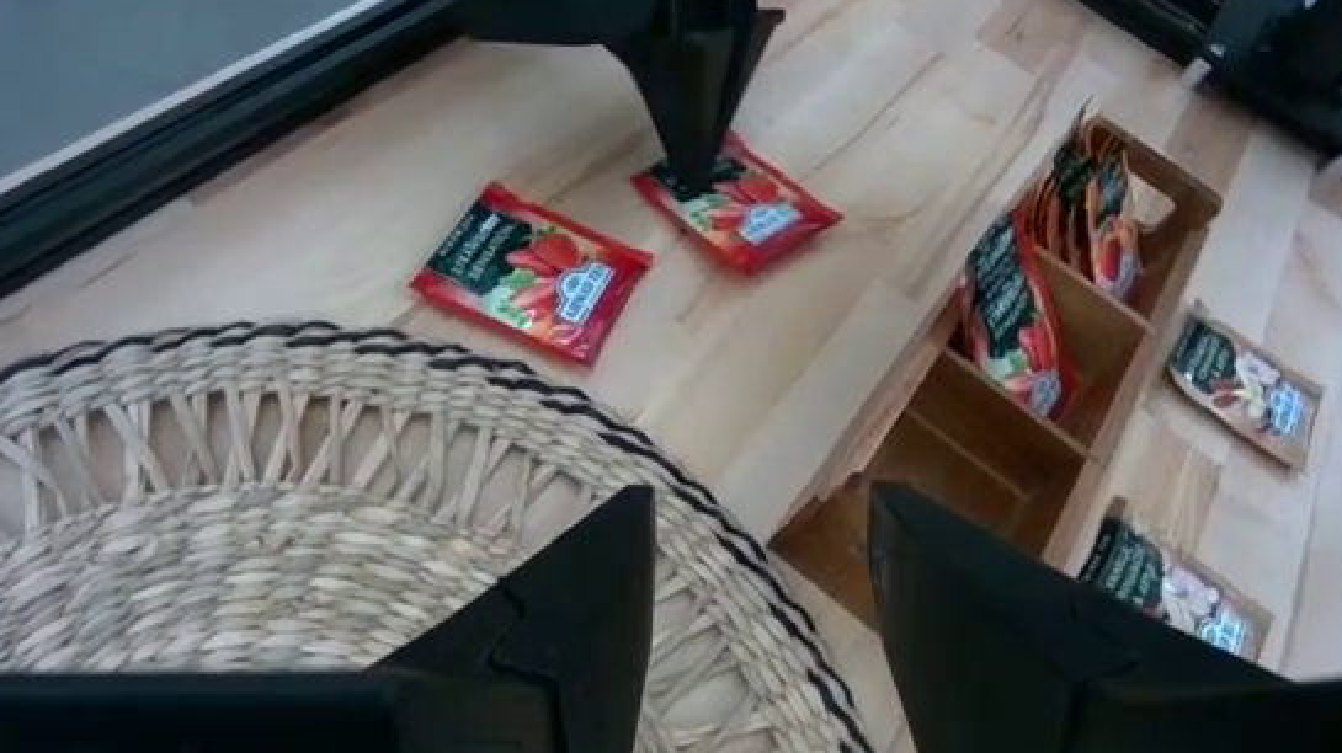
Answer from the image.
A gripper closing on the red sachet at (523, 269) needs an opening of about 73 mm.
